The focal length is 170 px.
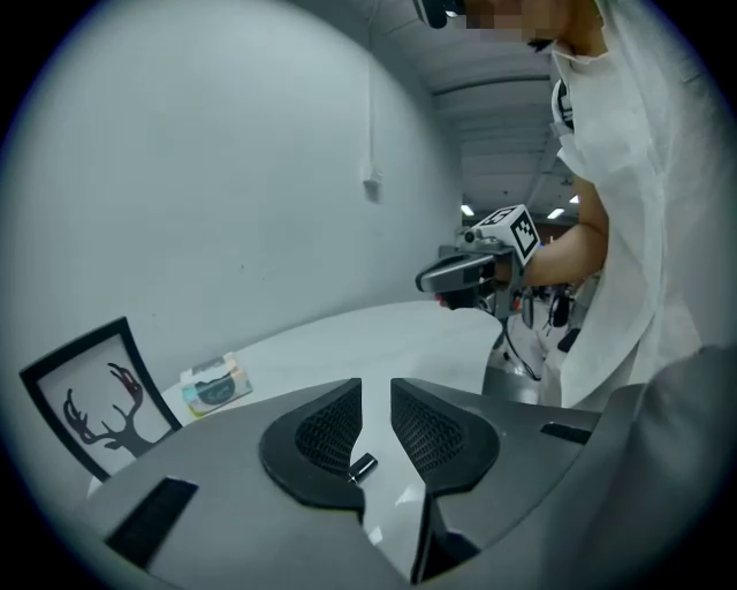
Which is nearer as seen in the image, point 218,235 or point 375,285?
point 218,235

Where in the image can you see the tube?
(362,466)

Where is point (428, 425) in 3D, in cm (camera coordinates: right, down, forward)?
(2.6, 6.2, 6.9)

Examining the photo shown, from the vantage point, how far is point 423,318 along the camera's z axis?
24.82 inches

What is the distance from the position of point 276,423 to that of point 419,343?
0.447 m

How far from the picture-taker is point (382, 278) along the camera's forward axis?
0.888m

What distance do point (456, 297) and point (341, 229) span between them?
0.524 metres

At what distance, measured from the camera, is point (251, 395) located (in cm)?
25.9

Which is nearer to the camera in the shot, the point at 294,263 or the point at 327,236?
the point at 294,263

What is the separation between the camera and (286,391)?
0.285 metres

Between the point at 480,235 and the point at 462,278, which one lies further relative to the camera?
the point at 480,235

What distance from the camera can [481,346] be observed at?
16.93 inches

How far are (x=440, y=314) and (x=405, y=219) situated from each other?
618mm

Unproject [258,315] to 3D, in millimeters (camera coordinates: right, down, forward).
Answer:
(-328, 62, 446)

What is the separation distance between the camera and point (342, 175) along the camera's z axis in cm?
59.7

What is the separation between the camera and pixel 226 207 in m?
0.334

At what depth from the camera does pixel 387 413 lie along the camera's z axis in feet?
0.823

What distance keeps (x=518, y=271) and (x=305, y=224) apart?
562 millimetres
